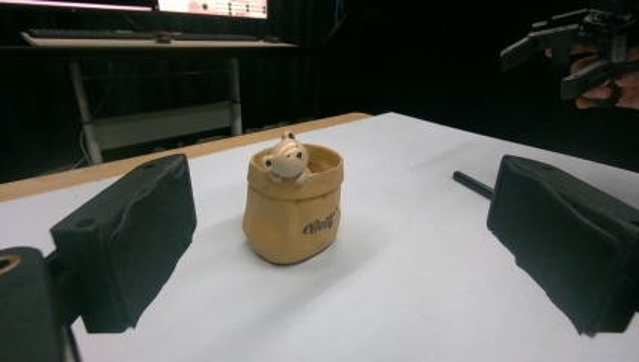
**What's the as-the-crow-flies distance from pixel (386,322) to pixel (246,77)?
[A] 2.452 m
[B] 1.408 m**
A

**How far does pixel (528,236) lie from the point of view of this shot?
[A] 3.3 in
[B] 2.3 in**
A

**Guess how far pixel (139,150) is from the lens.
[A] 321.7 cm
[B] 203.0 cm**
B

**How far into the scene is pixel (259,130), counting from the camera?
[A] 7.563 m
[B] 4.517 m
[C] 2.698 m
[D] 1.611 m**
C

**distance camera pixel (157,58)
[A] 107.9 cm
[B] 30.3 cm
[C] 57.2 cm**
A

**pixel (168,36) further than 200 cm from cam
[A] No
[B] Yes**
A

